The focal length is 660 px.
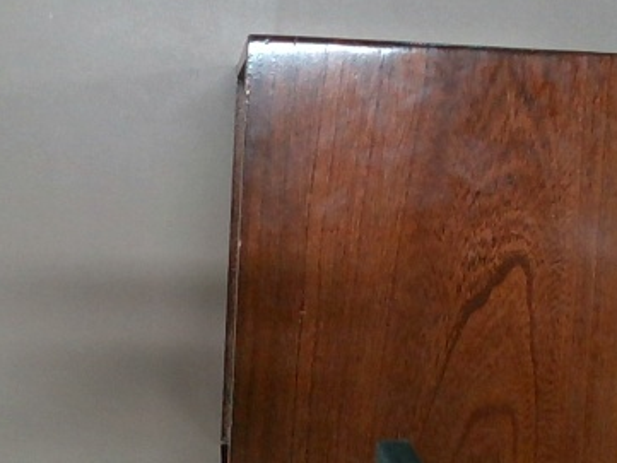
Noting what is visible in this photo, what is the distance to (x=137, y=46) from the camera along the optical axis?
21.08 inches

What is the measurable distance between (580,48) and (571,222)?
0.266 m

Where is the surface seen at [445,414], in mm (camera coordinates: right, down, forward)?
(78, 106, 401)

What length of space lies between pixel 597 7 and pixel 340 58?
0.339 m

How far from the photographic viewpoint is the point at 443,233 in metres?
0.382

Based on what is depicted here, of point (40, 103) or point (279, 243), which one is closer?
point (279, 243)

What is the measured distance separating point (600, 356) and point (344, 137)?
198 mm

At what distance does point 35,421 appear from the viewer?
573mm

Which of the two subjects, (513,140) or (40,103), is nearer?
(513,140)

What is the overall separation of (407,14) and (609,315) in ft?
0.969

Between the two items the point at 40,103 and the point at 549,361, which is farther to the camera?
the point at 40,103

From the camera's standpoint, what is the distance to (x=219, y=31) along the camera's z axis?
544 millimetres

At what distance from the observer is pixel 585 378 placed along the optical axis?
41.0cm

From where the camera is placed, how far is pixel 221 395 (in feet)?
1.951

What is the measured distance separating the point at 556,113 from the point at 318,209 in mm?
140

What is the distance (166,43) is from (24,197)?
7.02 inches

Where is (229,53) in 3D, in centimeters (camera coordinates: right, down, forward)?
(-6.6, -14.9, 54.8)

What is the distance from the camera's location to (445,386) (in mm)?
398

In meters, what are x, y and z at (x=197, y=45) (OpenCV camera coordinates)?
(-0.093, -0.156, 0.543)

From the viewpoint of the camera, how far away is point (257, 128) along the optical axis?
35.6 cm

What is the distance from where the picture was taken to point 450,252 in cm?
38.4

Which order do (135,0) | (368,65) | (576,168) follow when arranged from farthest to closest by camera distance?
1. (135,0)
2. (576,168)
3. (368,65)

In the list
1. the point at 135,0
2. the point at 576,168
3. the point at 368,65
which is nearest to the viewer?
the point at 368,65
